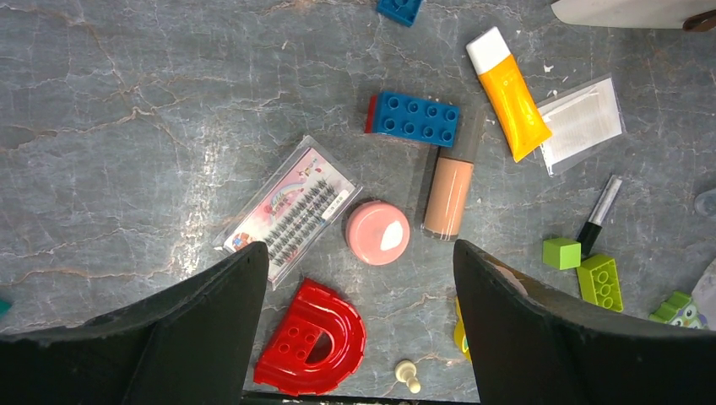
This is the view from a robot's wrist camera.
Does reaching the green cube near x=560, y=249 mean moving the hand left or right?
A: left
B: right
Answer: B
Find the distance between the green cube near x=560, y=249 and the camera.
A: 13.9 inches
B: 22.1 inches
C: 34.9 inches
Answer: A
